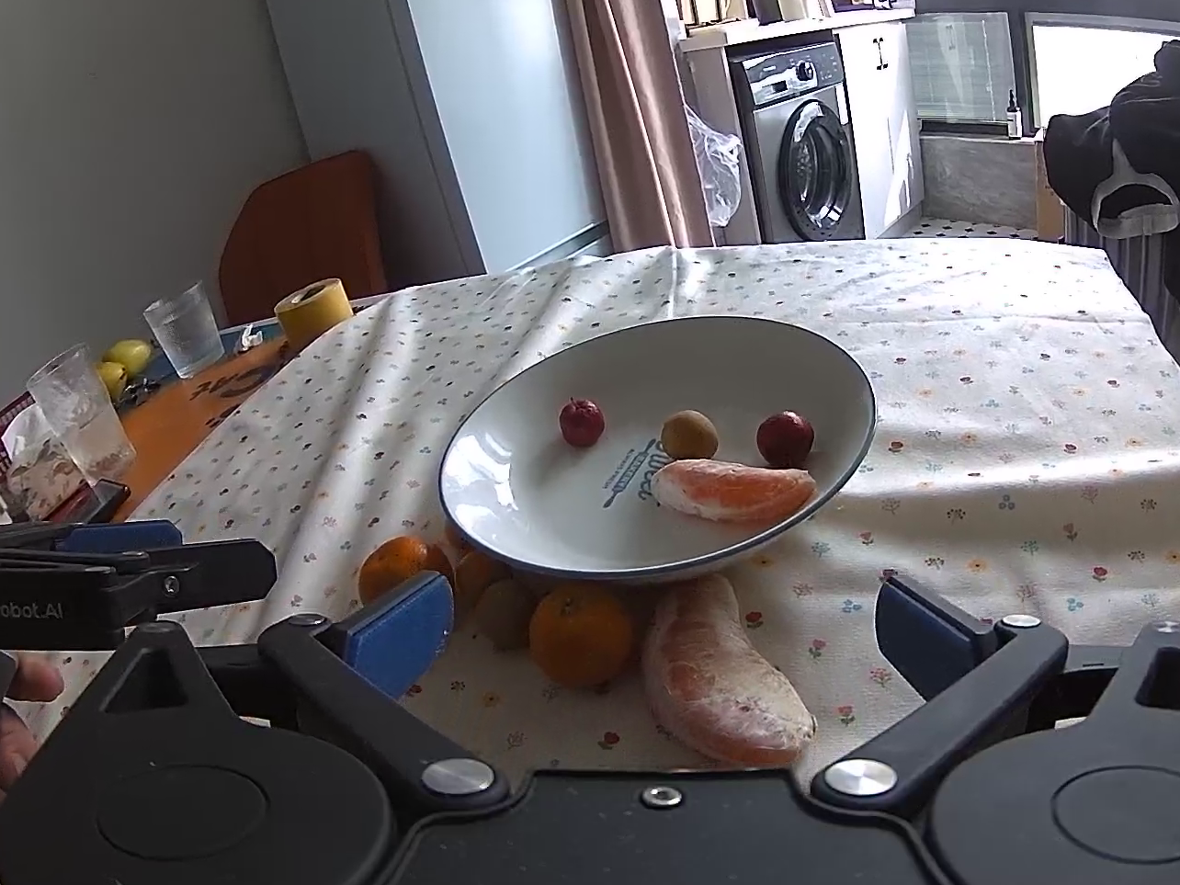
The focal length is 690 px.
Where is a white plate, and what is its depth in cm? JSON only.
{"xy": [523, 493], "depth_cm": 33.8}
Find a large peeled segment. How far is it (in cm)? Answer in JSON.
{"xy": [720, 674], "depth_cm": 21.7}
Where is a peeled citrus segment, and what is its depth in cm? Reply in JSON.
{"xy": [734, 493], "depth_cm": 28.1}
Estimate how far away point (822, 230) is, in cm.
202.1
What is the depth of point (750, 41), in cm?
162.4
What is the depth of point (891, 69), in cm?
228.5
